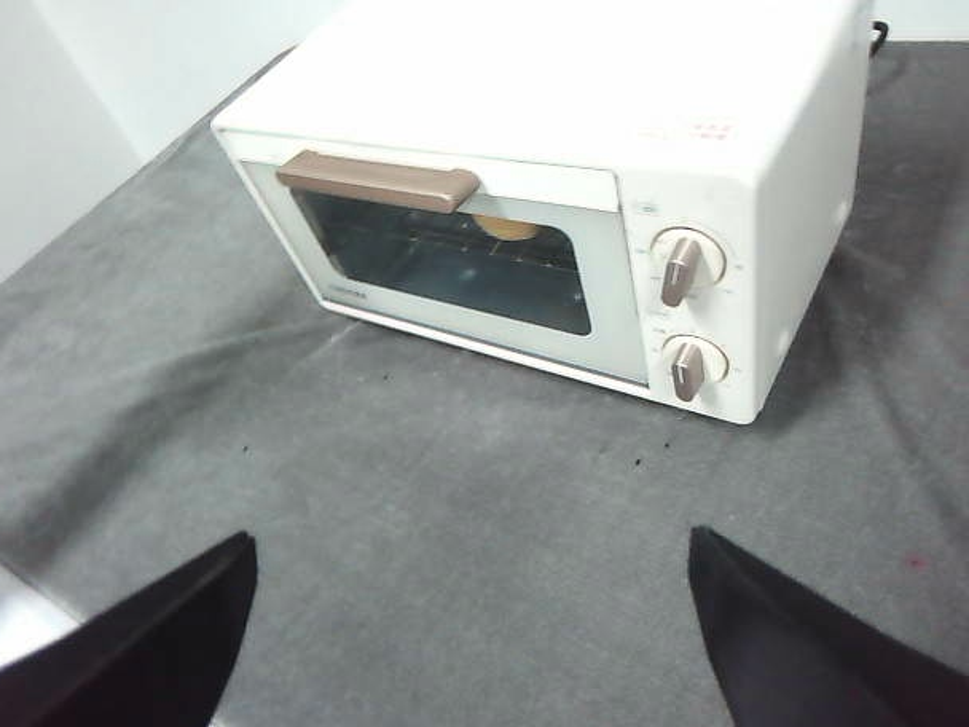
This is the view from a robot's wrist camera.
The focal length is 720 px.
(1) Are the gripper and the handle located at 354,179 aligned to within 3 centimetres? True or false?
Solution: false
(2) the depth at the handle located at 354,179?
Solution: roughly 41.5 centimetres
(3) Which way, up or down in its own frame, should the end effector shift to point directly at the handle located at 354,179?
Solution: up
